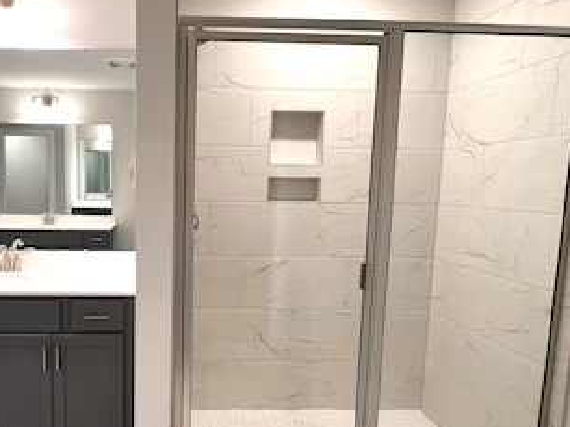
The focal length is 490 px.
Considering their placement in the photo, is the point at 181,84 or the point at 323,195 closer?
the point at 181,84

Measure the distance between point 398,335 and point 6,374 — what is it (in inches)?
82.8

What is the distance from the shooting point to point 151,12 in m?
1.52

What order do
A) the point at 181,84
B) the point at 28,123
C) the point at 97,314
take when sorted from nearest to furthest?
the point at 181,84 → the point at 97,314 → the point at 28,123

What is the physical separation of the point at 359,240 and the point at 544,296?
2.88 ft

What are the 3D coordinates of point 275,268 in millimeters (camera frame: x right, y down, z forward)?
(-82, 327, 2898)

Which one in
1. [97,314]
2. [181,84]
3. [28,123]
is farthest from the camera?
[28,123]

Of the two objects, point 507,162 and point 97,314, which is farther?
point 507,162

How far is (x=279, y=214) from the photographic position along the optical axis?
2892 mm

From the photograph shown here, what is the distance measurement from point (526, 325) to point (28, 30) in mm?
2778

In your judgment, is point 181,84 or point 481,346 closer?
point 181,84

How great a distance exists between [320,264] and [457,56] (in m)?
1.31

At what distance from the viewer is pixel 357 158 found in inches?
116

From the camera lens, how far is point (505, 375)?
245cm

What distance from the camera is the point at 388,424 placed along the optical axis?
2.77m

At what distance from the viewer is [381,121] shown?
6.62ft

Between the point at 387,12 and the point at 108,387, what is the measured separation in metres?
2.45

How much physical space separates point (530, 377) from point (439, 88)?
5.08 ft

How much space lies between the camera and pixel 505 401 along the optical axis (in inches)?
95.8

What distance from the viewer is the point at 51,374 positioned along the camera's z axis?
2.02 meters

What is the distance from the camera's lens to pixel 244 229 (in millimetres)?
2847

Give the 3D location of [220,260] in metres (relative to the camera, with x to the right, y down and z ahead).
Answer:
(-0.40, 0.28, 2.82)

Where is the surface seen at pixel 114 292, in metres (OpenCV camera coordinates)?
(-0.78, 0.36, 2.09)
